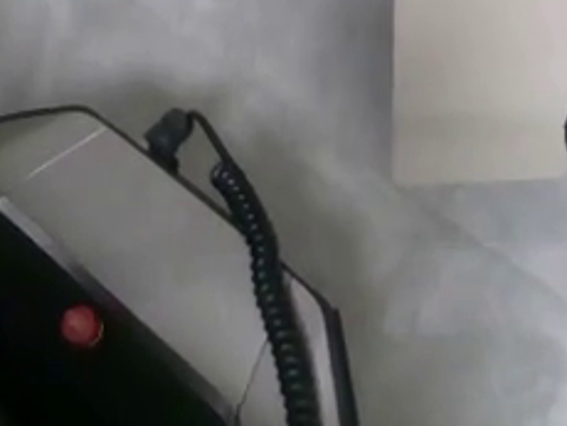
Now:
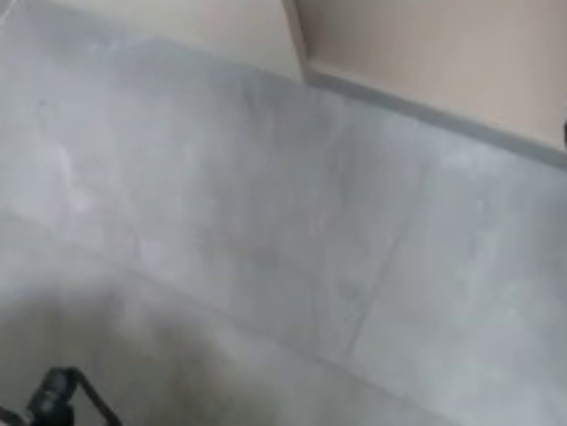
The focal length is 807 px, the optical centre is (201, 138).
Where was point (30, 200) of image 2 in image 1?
out of view
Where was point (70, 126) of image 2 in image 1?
out of view
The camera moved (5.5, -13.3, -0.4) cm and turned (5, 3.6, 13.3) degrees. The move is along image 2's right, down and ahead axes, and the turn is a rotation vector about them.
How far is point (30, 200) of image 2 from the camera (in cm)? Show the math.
In image 1: out of view, so can't triangulate
Depth by eye: about 91.1 cm
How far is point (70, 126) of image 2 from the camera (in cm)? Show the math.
In image 1: out of view, so can't triangulate
Depth by eye: about 92.7 cm
